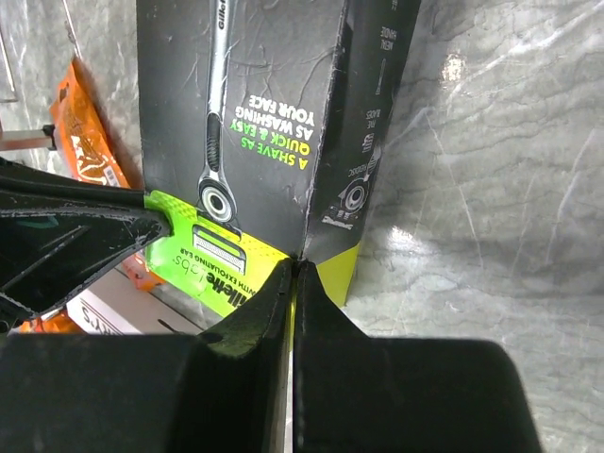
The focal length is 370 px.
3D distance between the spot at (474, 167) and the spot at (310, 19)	3.3in
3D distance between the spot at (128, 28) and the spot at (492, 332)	10.7in
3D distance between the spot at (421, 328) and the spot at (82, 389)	6.6in
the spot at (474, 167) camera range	5.7in
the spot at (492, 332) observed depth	6.3in
